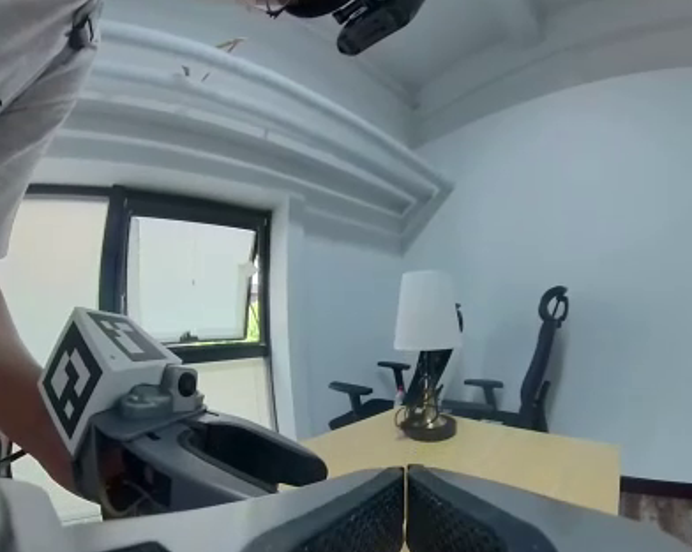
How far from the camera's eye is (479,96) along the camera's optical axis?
1780mm

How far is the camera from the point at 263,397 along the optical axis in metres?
1.613

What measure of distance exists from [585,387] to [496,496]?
1.563 metres

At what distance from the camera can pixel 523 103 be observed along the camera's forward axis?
147.4 centimetres

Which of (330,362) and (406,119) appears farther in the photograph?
(406,119)

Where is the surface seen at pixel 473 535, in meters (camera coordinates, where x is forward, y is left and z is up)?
(0.045, -0.032, -0.070)

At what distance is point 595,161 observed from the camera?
107.4cm

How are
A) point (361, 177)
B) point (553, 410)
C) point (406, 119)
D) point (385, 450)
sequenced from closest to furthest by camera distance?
point (385, 450) < point (553, 410) < point (361, 177) < point (406, 119)

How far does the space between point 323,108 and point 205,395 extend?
1.632m

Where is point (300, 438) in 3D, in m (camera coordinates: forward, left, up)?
(1.353, 0.292, -0.904)

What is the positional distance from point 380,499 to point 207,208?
1812 mm

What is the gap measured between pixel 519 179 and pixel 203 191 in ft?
6.116

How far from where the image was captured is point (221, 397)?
1.463 meters

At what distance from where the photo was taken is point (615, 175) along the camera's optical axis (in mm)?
981

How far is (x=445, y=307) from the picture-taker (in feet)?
1.726

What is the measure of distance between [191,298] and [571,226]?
7.515ft

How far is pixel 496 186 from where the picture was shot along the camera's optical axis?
1569 mm

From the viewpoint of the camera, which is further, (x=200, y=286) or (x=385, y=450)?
(x=200, y=286)

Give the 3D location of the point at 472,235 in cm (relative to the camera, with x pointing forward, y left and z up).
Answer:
(168.0, -83.0, 30.0)

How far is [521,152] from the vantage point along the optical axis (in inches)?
57.14

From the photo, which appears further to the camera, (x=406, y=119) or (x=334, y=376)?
(x=406, y=119)

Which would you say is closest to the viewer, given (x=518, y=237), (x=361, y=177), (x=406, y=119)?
(x=518, y=237)

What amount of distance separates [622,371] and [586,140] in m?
1.320
